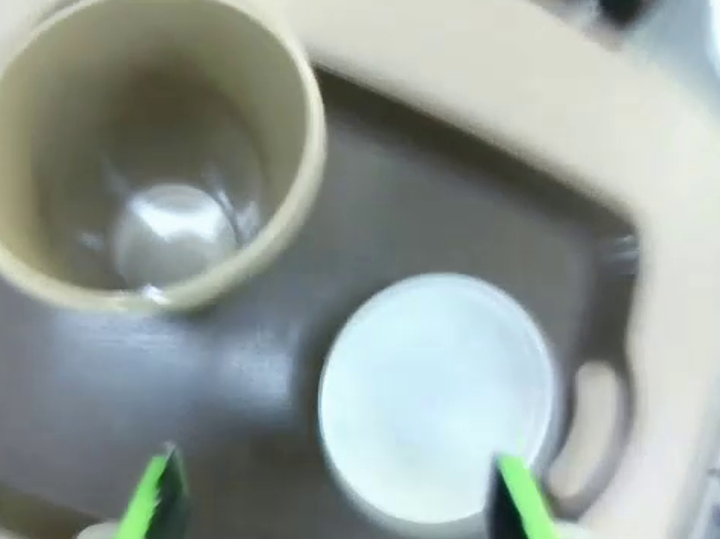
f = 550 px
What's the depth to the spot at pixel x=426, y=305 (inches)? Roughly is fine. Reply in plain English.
Estimated at 11 inches.

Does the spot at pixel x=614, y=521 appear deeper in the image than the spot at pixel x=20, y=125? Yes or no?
Yes.

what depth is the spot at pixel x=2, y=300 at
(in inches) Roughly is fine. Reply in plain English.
Close to 10 inches.

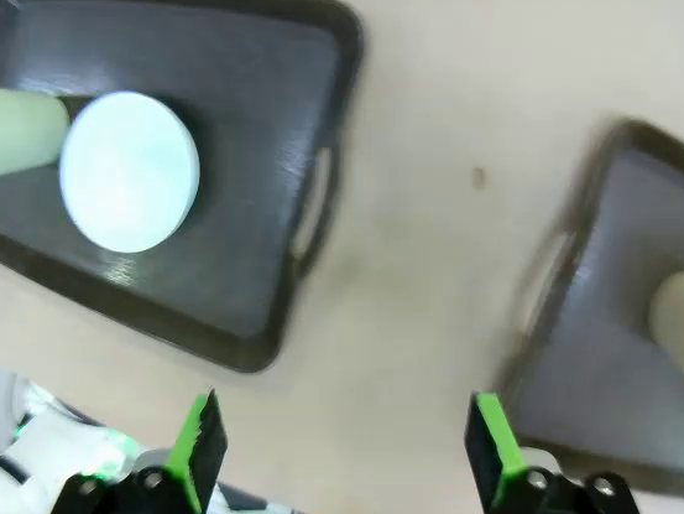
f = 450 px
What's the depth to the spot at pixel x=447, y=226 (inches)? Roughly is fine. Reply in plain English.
Estimated at 12 inches.

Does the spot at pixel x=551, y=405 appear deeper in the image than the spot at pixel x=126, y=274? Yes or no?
No.

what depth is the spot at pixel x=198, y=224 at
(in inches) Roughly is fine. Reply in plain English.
Close to 14 inches.

